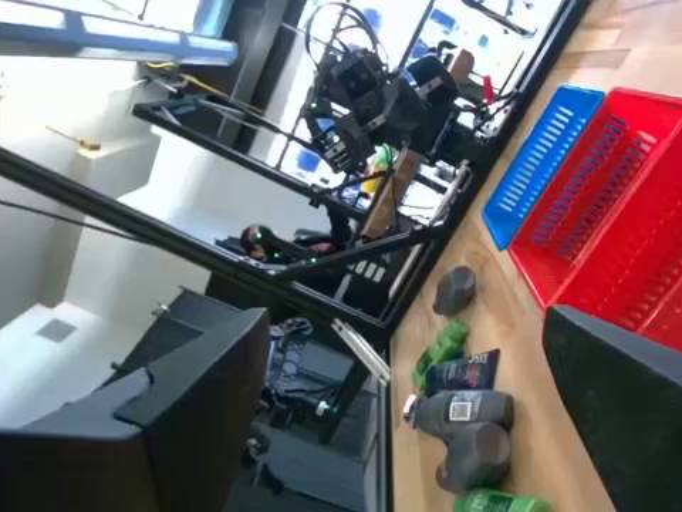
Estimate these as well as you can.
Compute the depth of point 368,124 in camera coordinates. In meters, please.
Somewhere near 0.573 meters.
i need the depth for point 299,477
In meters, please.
2.781 meters or so.
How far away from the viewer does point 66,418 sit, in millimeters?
61 millimeters, roughly.
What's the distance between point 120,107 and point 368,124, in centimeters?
It comes to 351.8 centimeters.
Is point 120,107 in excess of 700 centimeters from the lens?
No
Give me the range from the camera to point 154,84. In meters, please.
About 3.722 meters.
